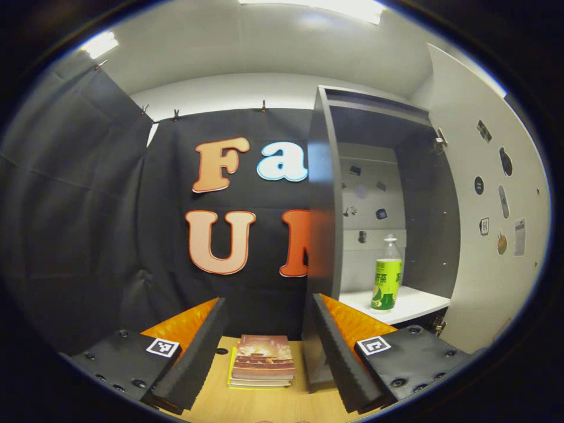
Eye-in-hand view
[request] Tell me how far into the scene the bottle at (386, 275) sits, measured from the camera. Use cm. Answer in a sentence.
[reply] Looking through the camera, the bottle at (386, 275) is about 34.4 cm away.
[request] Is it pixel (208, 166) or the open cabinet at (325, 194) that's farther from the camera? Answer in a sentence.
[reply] Given pixel (208, 166) and the open cabinet at (325, 194), the farther one from the lens is pixel (208, 166).
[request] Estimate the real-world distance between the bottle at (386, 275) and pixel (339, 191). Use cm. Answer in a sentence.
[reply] The 3D distance between the bottle at (386, 275) and pixel (339, 191) comes to 23.5 cm.
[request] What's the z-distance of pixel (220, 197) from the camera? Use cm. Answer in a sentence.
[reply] The distance between the lens and pixel (220, 197) is 78.1 cm.
